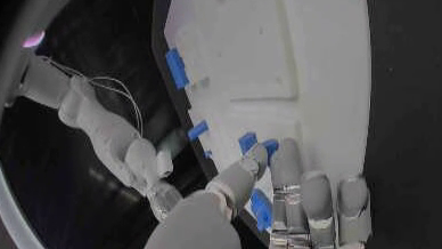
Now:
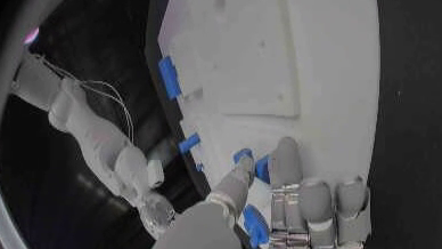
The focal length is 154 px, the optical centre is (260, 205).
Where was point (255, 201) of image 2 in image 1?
[262, 184]
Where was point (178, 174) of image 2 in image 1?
[188, 162]
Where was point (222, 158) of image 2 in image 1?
[229, 143]
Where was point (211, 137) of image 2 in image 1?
[218, 124]
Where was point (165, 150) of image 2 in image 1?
[175, 139]
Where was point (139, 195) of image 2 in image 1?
[149, 185]
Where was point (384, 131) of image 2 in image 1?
[379, 108]
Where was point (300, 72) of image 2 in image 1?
[297, 56]
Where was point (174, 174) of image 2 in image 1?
[185, 162]
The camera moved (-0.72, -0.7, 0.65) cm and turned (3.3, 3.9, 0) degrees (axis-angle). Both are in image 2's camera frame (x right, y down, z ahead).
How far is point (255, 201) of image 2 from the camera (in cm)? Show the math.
Same point in image 1: (262, 184)
Lens distortion: small
With the camera's turn undone = (262, 184) rotated by (-3.3, -3.9, 0) degrees = (252, 193)
Disparity in y = 193 - 201 = -8 px, too small to triangulate
Depth by eye ≈ 22.9 cm
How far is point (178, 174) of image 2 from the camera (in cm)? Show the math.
Same point in image 1: (188, 162)
Lens distortion: too large to triangulate
Depth by eye ≈ 121.6 cm
